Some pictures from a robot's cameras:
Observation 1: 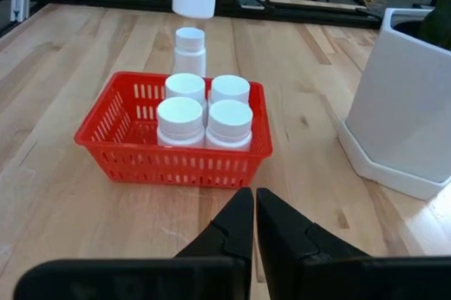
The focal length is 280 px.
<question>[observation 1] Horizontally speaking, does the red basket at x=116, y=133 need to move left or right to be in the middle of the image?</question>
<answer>Right</answer>
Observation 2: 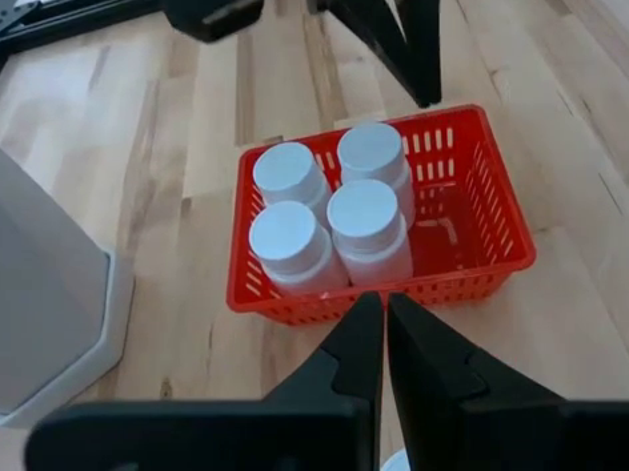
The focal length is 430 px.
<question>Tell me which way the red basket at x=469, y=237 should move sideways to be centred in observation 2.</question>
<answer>Left</answer>
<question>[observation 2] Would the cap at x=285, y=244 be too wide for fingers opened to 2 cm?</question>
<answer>Yes</answer>
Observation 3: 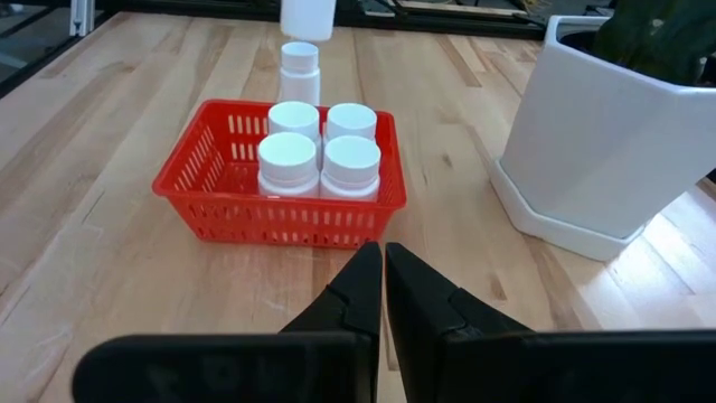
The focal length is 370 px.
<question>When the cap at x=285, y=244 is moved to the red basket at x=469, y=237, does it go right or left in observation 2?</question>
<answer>Right</answer>
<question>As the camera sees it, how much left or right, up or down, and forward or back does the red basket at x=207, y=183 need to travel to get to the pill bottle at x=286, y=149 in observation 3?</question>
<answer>Right 7.1 cm, then up 1.8 cm, then back 5.1 cm</answer>
